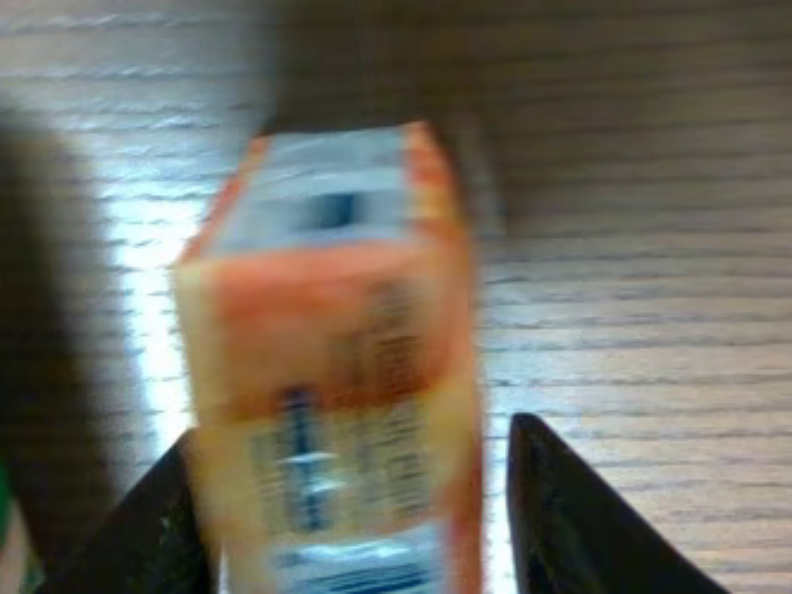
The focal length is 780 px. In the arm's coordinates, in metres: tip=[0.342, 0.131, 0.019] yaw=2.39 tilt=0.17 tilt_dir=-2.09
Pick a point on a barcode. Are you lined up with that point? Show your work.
Barcode: at (361, 588)
Spot straight below the gripper: (344, 491)
Error right in the picture ≈ 0.003 m
Error up in the picture ≈ 0.001 m
Picture right, in the arm's axes = (cos(yaw), sin(yaw)) = (cos(2.39), sin(2.39)) = (-0.731, 0.683)
Picture up, in the arm's axes = (-sin(yaw), cos(yaw)) = (-0.683, -0.731)
Move = error right × picture right + error up × picture up = 0.003 × (-0.731, 0.683) + 0.001 × (-0.683, -0.731) = (-0.003, 0.001) m
Goal = tip + move = (0.342, 0.131) + (-0.003, 0.001) = (0.339, 0.132) m
Length of the move = √((-0.003)² + 0.001²) = 0.003 m
Lined up (within 0.02 m)? 0.003 < 0.02, so yes
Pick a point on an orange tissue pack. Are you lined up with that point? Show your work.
Orange tissue pack: at (323, 273)
Spot straight below the gripper: (344, 491)
Error right in the picture ≈ -0.002 m
Error up in the picture ≈ 0.034 m
Picture right, in the arm's axes = (cos(yaw), sin(yaw)) = (cos(2.39), sin(2.39)) = (-0.731, 0.683)
Picture up, in the arm's axes = (-sin(yaw), cos(yaw)) = (-0.683, -0.731)
Move = error right × picture right + error up × picture up = -0.002 × (-0.731, 0.683) + 0.034 × (-0.683, -0.731) = (-0.022, -0.026) m
Goal = tip + move = (0.342, 0.131) + (-0.022, -0.026) = (0.320, 0.105) m
Length of the move = √((-0.022)² + (-0.026)²) = 0.034 m
Lined up (within 0.02 m)? 0.034 ≥ 0.02, so no
